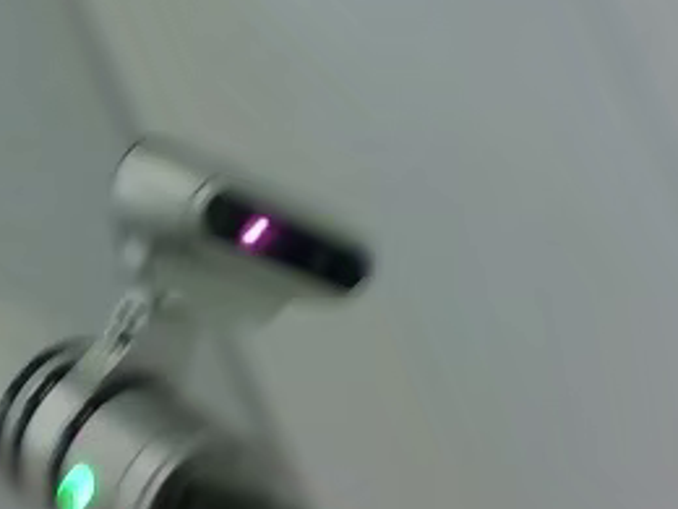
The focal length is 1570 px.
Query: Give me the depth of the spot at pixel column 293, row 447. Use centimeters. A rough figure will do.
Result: 146
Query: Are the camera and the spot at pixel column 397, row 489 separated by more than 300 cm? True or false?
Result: false
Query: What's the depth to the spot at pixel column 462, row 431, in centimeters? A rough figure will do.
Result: 115
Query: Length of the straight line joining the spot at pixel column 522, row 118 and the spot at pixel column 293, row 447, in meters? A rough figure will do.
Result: 0.61
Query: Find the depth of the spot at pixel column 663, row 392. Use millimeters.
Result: 912
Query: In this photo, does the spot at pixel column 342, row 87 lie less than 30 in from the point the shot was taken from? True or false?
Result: false
